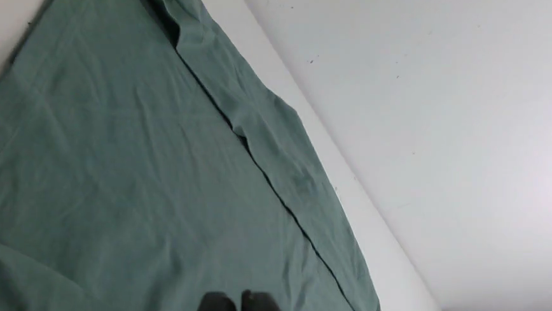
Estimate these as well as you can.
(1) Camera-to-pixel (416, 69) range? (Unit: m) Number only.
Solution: 0.861
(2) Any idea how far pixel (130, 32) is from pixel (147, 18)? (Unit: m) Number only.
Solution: 0.044
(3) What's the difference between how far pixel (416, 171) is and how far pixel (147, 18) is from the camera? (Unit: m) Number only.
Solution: 0.505
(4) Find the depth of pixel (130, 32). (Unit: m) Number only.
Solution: 0.444
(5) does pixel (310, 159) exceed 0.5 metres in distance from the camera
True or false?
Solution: True.
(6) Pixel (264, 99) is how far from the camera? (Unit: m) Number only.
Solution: 0.692
